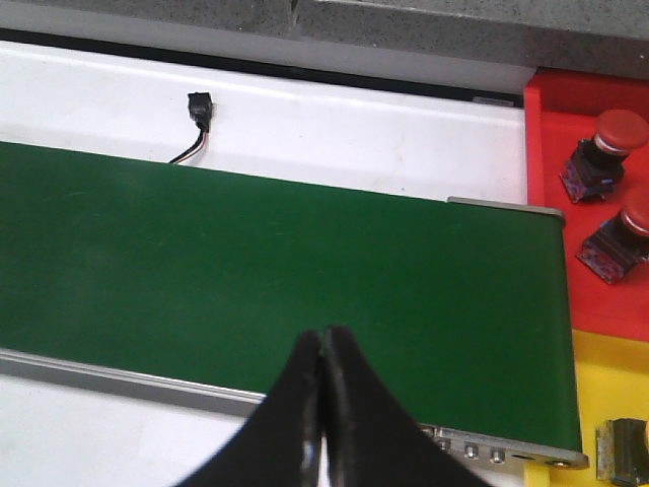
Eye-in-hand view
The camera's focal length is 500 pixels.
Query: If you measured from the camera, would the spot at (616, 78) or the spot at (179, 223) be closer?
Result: The spot at (179, 223) sits closer.
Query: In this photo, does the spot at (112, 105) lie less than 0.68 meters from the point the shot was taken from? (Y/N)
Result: Y
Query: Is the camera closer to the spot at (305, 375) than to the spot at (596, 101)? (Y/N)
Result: Y
